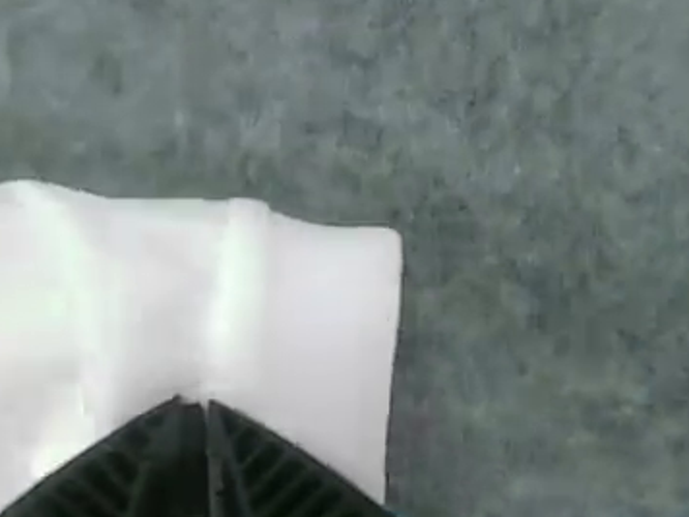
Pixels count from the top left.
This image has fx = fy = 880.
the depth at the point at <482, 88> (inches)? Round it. It's 6 in away.
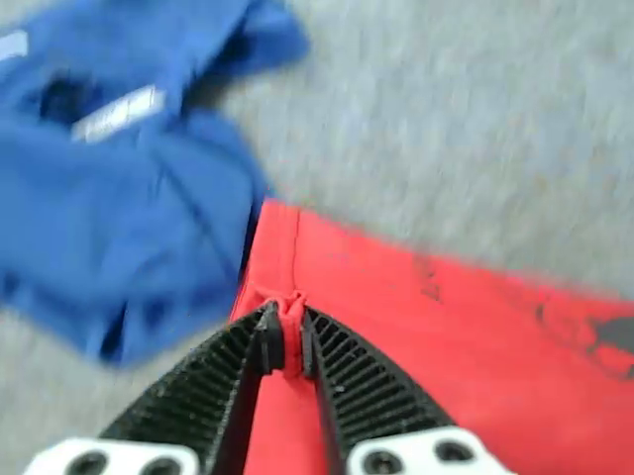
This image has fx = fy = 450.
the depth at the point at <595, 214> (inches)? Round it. It's 10 in away.
